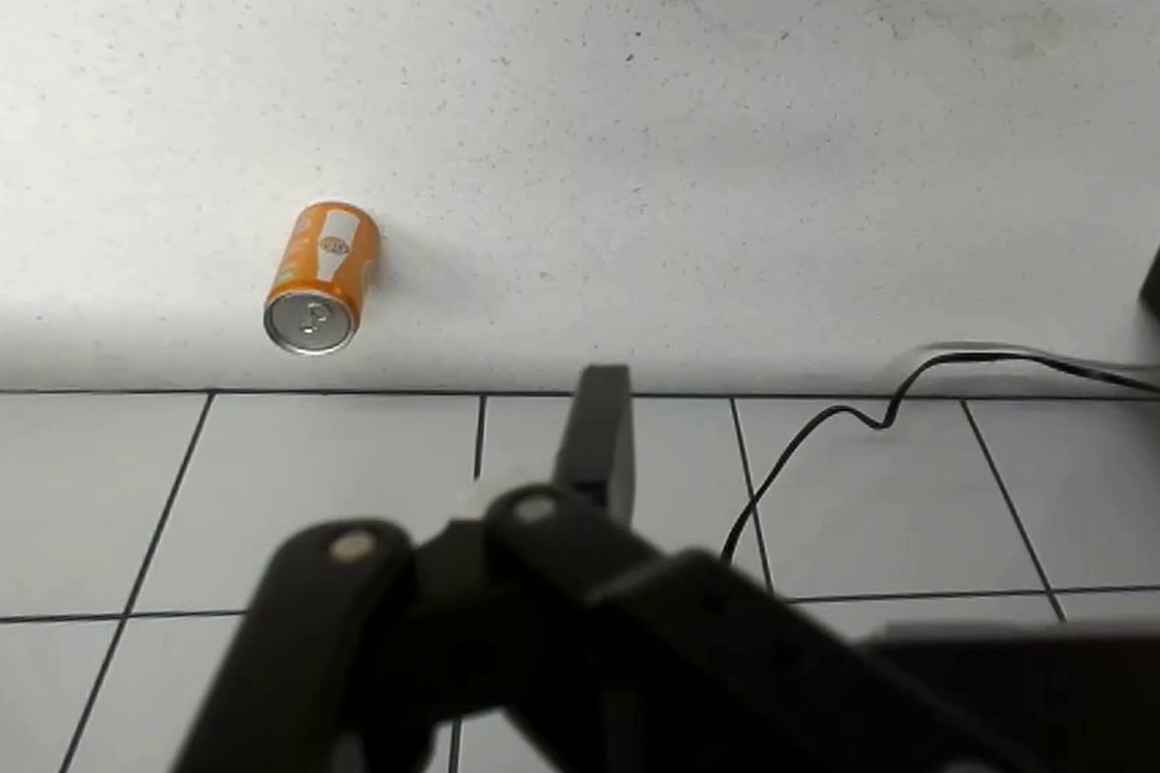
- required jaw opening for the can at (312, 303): 55 millimetres
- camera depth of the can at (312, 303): 634 millimetres
